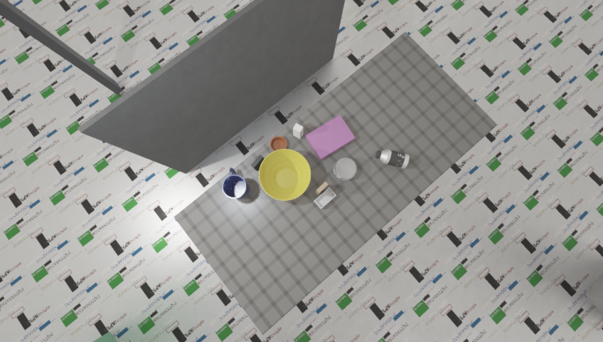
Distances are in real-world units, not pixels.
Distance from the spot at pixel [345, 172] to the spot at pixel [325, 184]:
11.5 cm
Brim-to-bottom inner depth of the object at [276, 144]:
2.2 cm
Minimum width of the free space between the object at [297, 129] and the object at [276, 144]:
3.8 cm
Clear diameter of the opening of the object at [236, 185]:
7.5 cm
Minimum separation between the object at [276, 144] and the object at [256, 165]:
4.6 cm
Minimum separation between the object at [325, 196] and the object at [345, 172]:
5.1 cm
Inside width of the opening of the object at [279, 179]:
17.5 cm
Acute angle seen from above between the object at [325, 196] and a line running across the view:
41°
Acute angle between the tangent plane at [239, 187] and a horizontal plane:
0°
